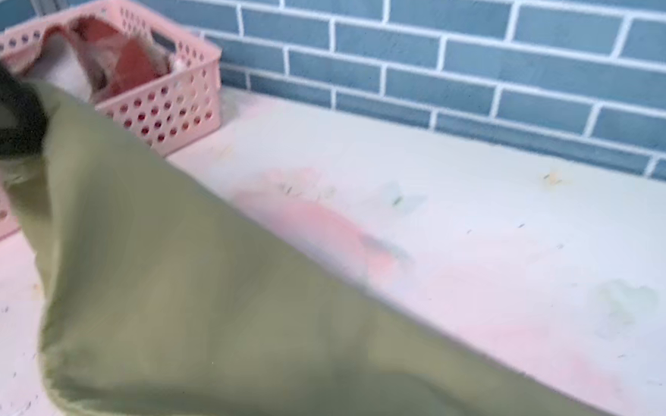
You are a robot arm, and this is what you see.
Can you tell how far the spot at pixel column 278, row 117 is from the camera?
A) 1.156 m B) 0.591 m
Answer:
B
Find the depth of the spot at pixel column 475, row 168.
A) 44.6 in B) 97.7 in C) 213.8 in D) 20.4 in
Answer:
D
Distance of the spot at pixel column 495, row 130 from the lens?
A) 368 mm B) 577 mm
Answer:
B
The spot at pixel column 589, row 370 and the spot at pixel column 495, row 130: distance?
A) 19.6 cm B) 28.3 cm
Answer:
B
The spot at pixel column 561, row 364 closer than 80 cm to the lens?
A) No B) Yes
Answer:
B
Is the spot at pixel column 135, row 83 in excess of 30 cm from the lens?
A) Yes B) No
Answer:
A
